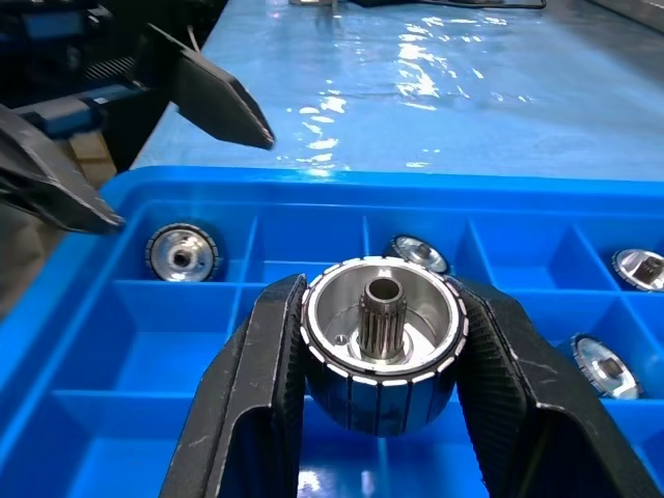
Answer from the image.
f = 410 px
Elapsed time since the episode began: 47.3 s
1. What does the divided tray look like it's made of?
The tray looks like it is made of plastic.
2. For this image, determine the depth of the surface at column 74, row 204. Report lengths in cm. Just the number.
10.4
3. distance camera the surface at column 315, row 208
Report lengths in cm. Just the number.
18.8
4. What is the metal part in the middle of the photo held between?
The two dark gripper fingers
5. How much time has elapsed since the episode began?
47.3 s
6. Does the metal roller at column 382, row 347 sit beyond the 6 centimeters mark from the camera?
Yes.
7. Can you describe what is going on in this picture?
A dark gripper is holding a round metal part with a toothed shaft in its center above a blue tray split into compartments. A few similar metal parts sit in some of the compartments, while others are empty. Another dark gripper reaches in from the upper left, and a shiny blue surface lies behind the tray.
